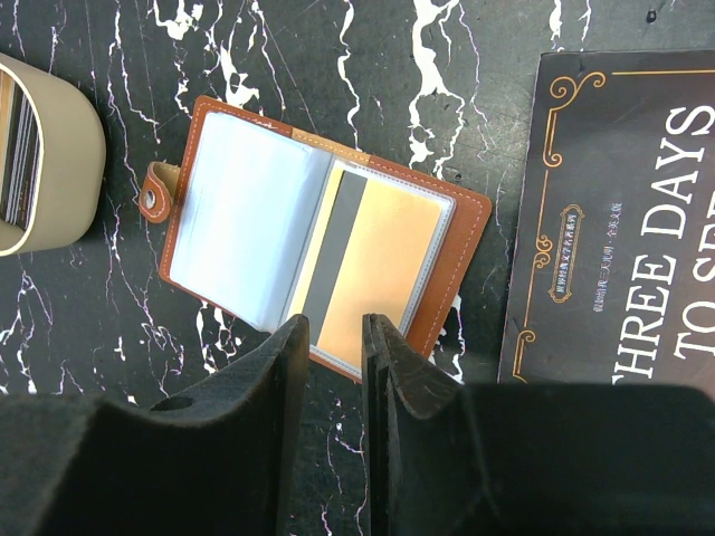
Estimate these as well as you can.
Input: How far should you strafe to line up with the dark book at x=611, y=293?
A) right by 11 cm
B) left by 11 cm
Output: A
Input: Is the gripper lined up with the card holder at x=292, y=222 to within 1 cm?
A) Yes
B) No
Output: B
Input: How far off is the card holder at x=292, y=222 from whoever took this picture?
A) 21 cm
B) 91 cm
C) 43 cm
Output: A
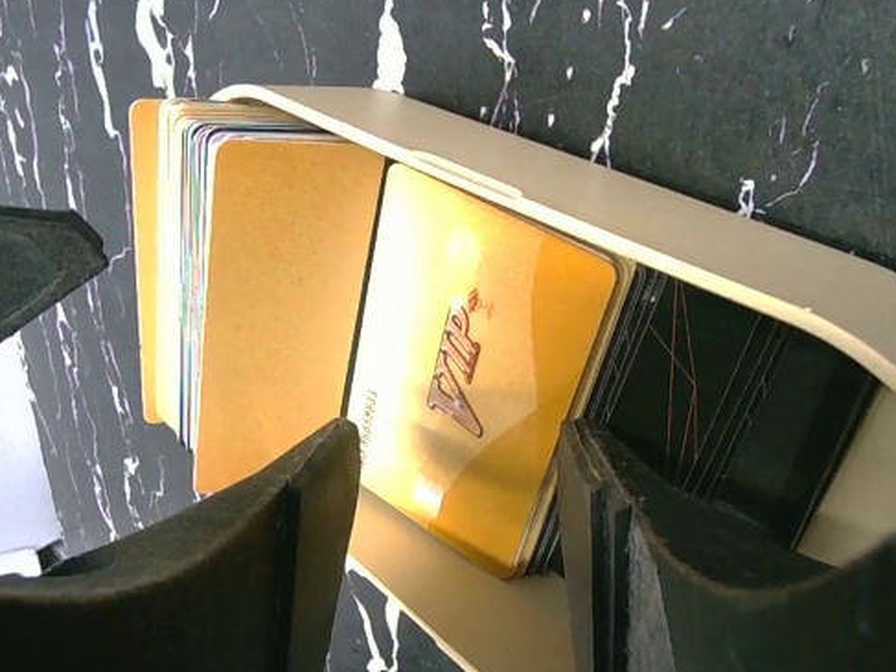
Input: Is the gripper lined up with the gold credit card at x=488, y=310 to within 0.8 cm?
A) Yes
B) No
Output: B
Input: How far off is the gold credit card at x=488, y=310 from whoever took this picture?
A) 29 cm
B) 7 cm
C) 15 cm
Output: C
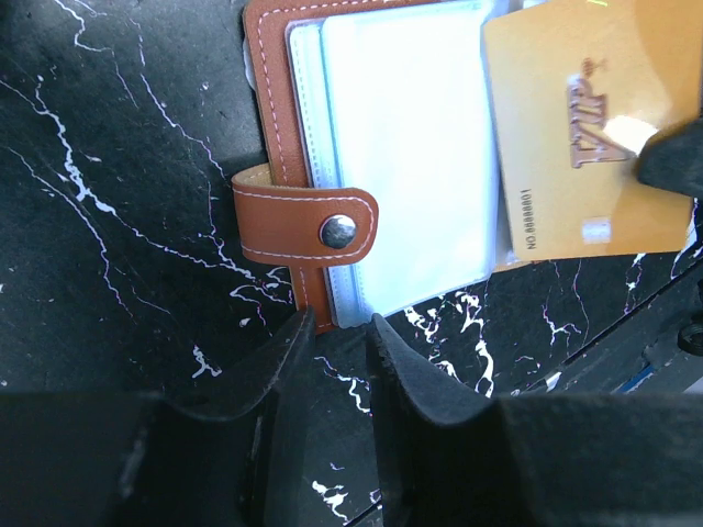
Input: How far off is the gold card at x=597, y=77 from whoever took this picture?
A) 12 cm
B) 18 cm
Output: A
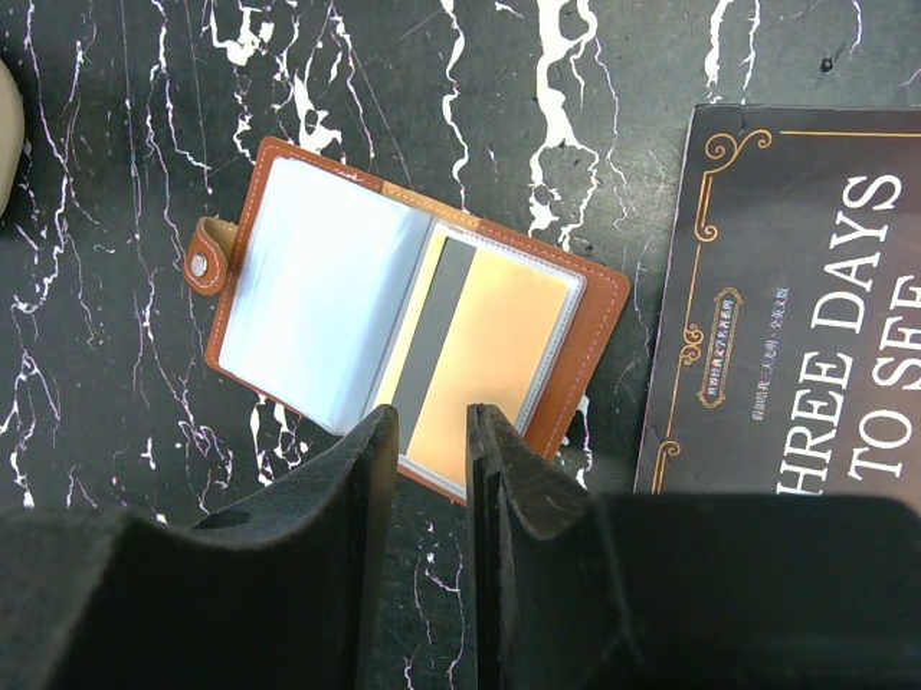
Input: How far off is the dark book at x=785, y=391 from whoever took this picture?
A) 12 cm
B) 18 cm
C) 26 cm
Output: B
